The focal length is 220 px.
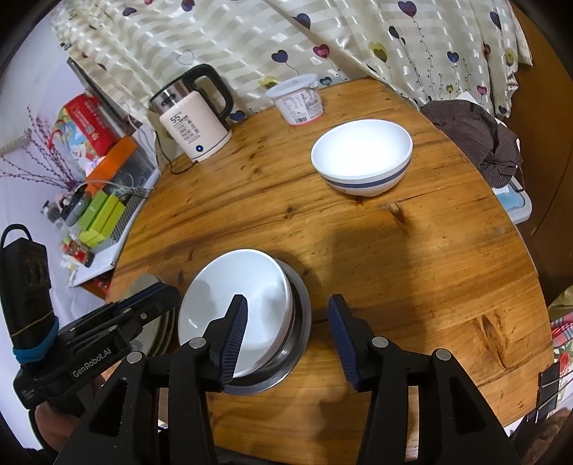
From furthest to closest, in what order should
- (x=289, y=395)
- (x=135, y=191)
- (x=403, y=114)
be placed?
1. (x=135, y=191)
2. (x=403, y=114)
3. (x=289, y=395)

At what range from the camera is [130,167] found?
0.674 meters

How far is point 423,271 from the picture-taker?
6.67 inches

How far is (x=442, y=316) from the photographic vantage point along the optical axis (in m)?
0.141

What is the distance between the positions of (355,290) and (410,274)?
53mm

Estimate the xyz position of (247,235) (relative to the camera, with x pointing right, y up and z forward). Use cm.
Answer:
(-5.2, 1.0, 29.2)

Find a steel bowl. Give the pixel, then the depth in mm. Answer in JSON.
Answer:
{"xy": [301, 322], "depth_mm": 150}

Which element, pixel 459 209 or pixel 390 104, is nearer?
pixel 459 209

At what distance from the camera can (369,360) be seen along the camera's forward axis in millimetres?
71

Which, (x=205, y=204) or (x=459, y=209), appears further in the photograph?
(x=205, y=204)

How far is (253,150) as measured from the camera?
0.434 meters

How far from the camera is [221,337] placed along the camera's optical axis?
8.0 centimetres

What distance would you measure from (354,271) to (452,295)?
0.319 ft

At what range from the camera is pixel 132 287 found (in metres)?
0.300

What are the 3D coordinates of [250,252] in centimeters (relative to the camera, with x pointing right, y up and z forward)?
(-3.0, -0.8, 18.7)

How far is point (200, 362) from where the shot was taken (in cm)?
6.9

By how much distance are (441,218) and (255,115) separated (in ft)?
1.963

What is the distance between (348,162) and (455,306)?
19.4cm
